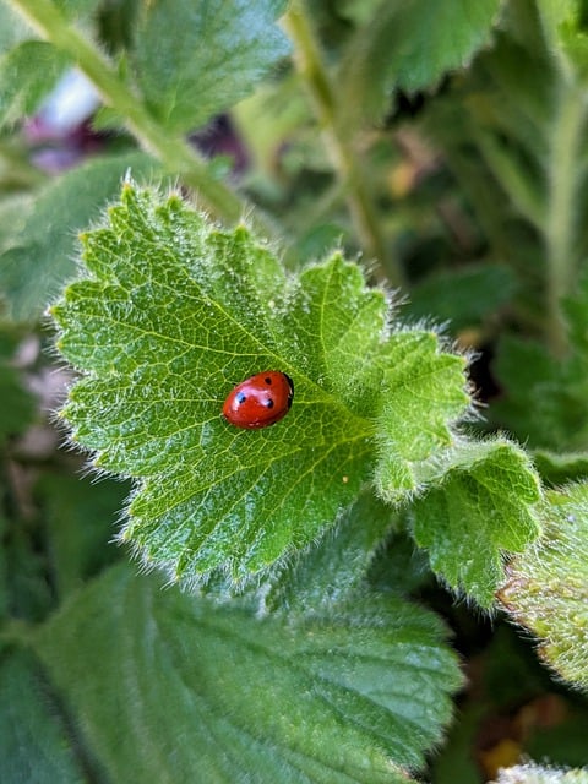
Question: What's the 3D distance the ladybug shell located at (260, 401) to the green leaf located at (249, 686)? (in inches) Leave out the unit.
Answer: 1.3

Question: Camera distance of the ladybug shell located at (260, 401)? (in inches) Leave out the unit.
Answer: 5.0

